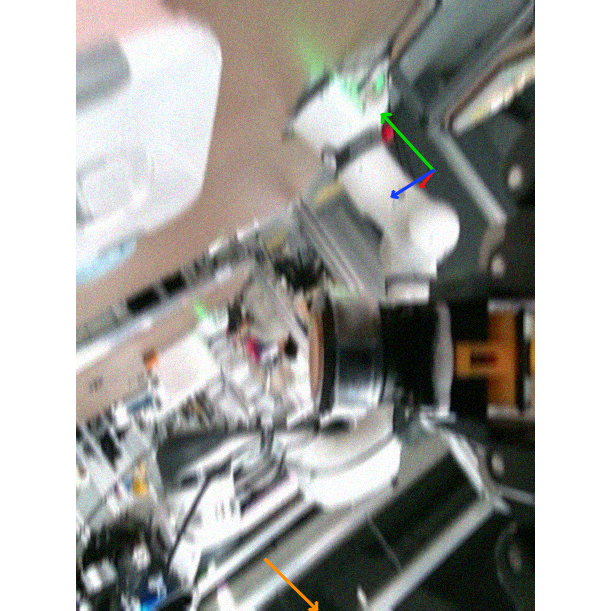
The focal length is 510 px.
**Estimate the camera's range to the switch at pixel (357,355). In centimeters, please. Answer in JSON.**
{"value_cm": 12.8}

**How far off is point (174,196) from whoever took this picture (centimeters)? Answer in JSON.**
{"value_cm": 60.5}

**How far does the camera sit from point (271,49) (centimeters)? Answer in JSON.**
{"value_cm": 74.4}

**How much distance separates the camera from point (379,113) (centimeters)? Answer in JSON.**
{"value_cm": 103.2}

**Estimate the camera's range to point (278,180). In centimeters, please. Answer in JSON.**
{"value_cm": 135.4}

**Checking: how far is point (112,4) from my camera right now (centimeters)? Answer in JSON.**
{"value_cm": 36.0}

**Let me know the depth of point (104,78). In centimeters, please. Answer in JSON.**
{"value_cm": 34.3}

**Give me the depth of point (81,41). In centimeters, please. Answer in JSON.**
{"value_cm": 33.8}

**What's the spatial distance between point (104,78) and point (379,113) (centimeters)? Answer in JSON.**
{"value_cm": 77.8}

